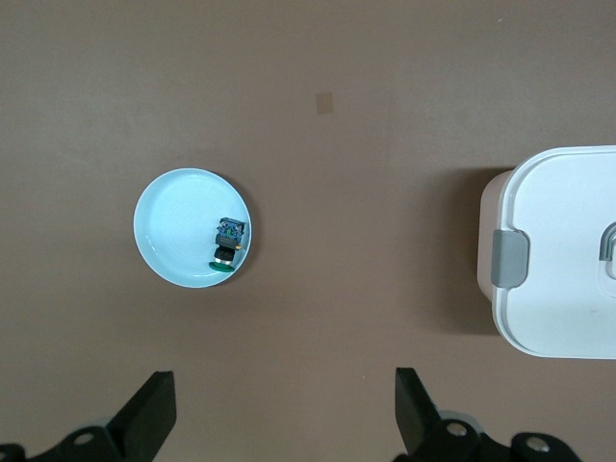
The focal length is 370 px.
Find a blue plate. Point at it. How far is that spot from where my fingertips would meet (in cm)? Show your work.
Where the fingertips would meet: at (287, 376), depth ≈ 16.4 cm
Blue plate: at (180, 209), depth ≈ 58.4 cm
Forward = object depth - fingertip depth = 58.4 - 16.4 = 42.0 cm
Right of the fingertips ≈ -19.4 cm
Down from the fingertips ≈ -10.3 cm
Distance = √(forward² + right² + down²) = √(42.0² + (-19.4)² + (-10.3)²) = 47.4 cm
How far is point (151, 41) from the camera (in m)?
0.55
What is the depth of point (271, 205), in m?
0.57
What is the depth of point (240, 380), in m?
0.62
